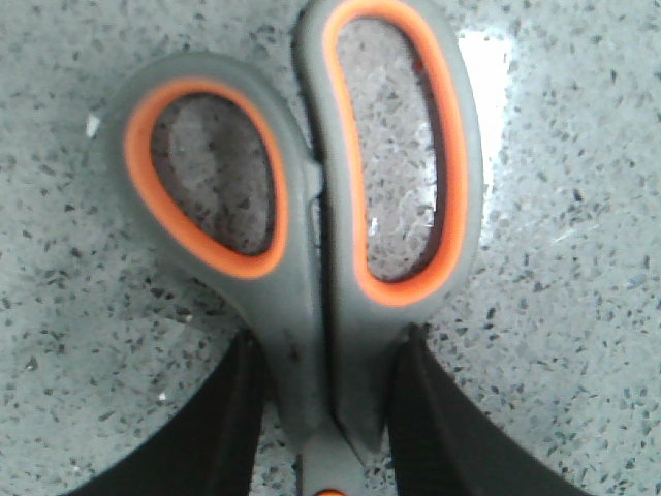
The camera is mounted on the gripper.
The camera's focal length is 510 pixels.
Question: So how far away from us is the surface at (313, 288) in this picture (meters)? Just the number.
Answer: 0.11

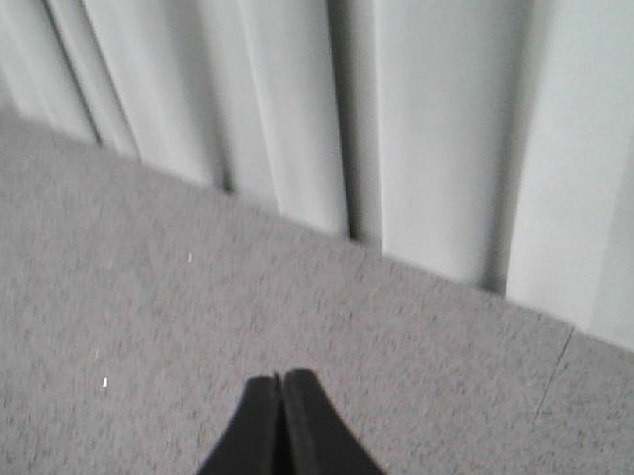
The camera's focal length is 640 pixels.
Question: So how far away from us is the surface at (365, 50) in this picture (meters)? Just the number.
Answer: 0.50

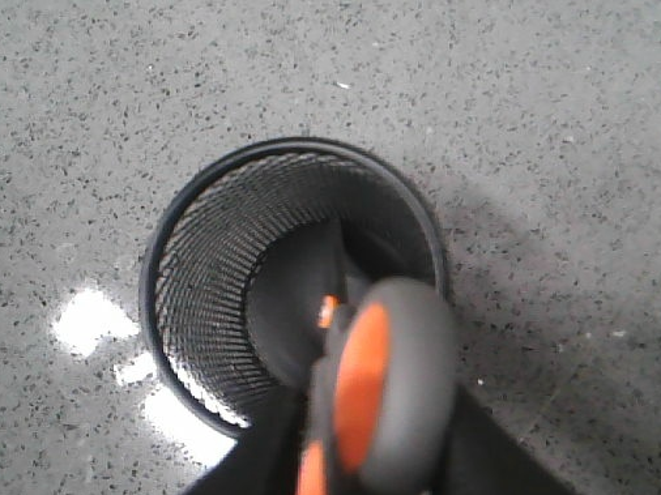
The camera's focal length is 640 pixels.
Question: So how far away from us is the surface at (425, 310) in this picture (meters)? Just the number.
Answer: 0.10

